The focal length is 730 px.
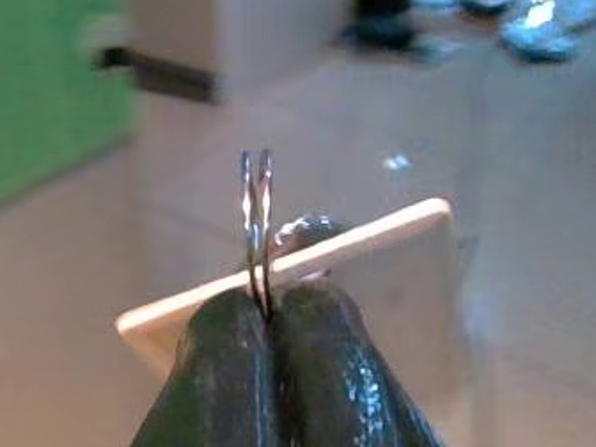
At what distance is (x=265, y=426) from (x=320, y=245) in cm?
5.7

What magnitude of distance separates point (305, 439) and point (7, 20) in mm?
436

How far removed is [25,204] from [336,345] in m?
0.465

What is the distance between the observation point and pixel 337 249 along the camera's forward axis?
0.391ft

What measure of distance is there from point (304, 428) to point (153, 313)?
0.050 metres

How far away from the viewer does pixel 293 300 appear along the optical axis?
0.085 meters

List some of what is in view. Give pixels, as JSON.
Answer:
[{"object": "key ring", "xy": [256, 222]}]

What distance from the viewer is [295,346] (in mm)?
76

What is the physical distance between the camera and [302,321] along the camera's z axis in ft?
0.261

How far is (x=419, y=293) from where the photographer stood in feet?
0.436

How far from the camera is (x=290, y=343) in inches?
3.05

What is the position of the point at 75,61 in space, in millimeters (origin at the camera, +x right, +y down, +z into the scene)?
(-154, -113, 490)

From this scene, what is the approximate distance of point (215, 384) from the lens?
67 millimetres

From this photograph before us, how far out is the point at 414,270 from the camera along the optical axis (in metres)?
0.131

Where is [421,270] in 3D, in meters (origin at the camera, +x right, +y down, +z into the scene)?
(0.022, 0.009, 0.133)
